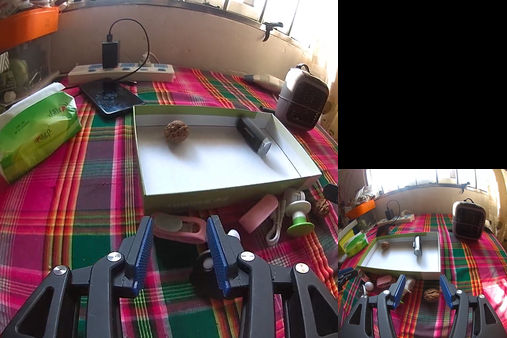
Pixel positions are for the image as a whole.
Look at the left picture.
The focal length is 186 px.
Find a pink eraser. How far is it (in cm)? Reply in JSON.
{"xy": [258, 218], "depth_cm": 16.3}
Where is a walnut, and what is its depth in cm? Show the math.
Position in the image: (176, 131)
Edges: (167, 141), (185, 123)
Size in pixels = √((185 − 167)² + (141 − 123)²) = 25 px
Physical size ≈ 3.2 cm
Distance from the camera = focal length × physical size ÷ size in pixels = 186 × 3.2 ÷ 25 = 23.8 cm
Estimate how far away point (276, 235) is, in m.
0.16
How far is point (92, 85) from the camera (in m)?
0.32
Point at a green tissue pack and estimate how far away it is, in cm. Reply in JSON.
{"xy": [29, 136], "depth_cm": 16.7}
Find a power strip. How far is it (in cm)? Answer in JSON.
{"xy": [123, 73], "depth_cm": 35.9}
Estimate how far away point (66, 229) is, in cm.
14.5
